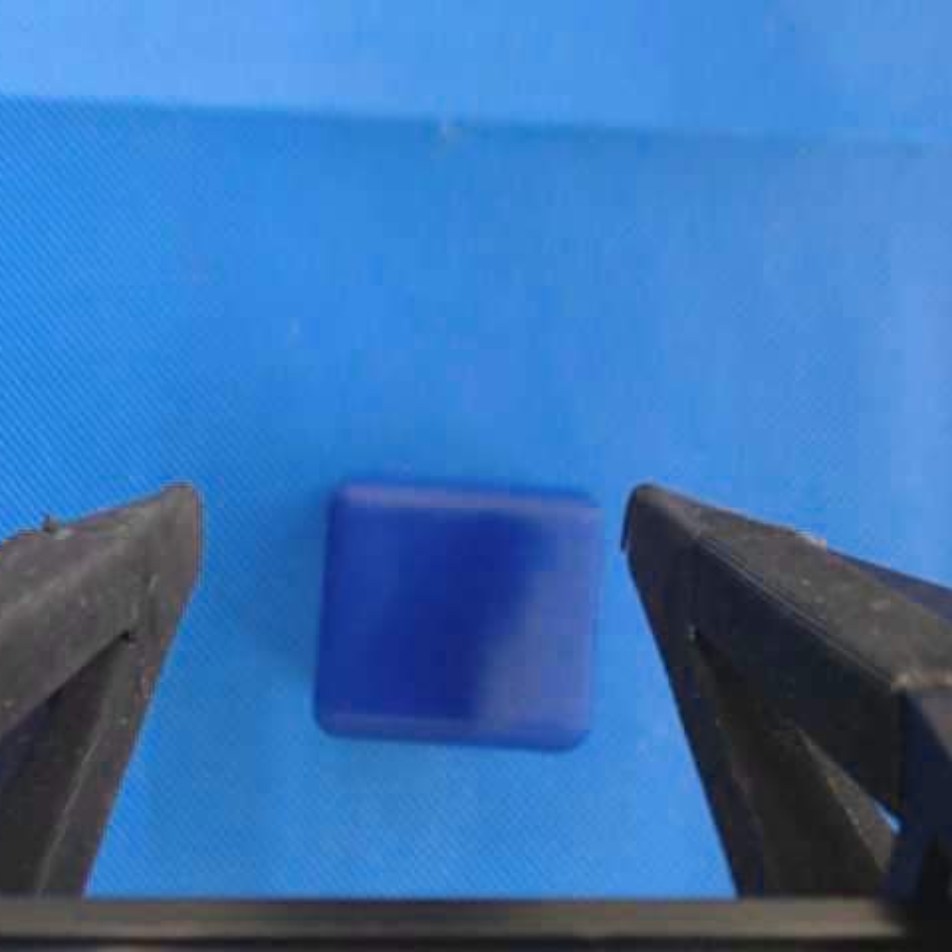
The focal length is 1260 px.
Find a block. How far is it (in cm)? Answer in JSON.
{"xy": [459, 617], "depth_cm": 18.3}
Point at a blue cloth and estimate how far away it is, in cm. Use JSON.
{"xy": [415, 298], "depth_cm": 22.4}
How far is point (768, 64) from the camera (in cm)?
22.9
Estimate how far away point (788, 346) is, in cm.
22.7
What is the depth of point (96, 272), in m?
0.221
